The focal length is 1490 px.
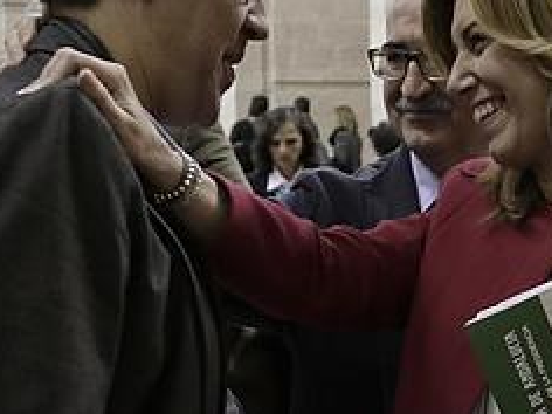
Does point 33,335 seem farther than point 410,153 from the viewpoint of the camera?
No

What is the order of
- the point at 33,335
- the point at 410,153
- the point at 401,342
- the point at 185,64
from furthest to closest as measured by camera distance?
the point at 410,153
the point at 401,342
the point at 185,64
the point at 33,335

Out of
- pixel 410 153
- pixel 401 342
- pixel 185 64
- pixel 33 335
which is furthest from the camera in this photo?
pixel 410 153

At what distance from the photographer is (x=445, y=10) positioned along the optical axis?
202 centimetres

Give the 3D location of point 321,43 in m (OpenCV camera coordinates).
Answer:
(0.51, -1.81, 16.58)

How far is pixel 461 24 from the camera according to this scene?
178 cm

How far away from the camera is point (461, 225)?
73.0 inches

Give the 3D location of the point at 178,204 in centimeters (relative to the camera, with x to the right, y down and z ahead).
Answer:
(-11, 0, 170)

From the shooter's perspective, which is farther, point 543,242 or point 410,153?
point 410,153

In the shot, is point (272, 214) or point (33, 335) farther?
point (272, 214)

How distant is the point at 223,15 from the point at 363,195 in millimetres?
947

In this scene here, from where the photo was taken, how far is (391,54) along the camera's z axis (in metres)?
2.63

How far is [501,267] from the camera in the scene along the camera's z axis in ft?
5.76

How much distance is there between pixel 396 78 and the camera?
262cm

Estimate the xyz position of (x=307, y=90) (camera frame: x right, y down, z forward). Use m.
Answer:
(0.35, -1.30, 16.62)

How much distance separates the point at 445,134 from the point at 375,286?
2.30ft

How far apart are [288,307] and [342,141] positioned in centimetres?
1007

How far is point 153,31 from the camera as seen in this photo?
5.33 ft

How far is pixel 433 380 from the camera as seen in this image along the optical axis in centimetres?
177

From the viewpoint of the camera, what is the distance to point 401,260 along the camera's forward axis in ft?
6.36

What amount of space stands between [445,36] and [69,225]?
85 centimetres

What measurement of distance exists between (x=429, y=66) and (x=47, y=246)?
1.27m

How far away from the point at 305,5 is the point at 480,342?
15.0m
